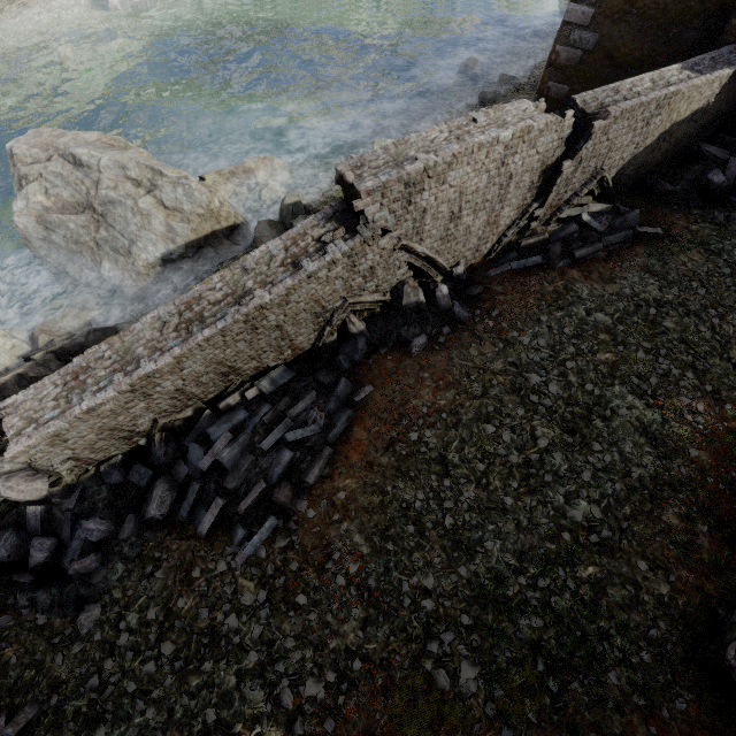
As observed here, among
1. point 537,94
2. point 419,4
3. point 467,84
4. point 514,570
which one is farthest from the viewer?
point 419,4

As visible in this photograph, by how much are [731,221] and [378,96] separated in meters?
15.3

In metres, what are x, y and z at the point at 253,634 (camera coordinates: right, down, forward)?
(-1.64, 3.81, 5.27)

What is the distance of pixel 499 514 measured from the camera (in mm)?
5926

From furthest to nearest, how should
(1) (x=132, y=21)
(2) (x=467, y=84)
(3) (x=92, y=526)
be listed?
(1) (x=132, y=21) > (2) (x=467, y=84) > (3) (x=92, y=526)

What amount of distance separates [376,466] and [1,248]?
16587mm

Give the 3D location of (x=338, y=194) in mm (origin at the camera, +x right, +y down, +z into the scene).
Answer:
(-942, -5559, 11820)

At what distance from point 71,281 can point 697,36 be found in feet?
61.4

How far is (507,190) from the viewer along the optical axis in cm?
720

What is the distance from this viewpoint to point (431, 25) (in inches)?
806

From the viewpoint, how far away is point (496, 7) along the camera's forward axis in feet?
69.2

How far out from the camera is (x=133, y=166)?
10172 millimetres

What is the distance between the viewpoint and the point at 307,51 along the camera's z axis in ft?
65.6

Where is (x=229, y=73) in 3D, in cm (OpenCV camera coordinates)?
(-721, -1535, 1916)

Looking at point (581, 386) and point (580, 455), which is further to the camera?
point (581, 386)

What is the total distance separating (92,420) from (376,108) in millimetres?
17406

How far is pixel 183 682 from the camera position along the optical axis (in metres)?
5.09

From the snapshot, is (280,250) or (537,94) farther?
(537,94)

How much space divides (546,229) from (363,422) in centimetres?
605

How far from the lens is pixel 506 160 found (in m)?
6.58

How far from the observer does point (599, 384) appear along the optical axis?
692 cm

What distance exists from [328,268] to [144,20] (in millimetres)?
25473
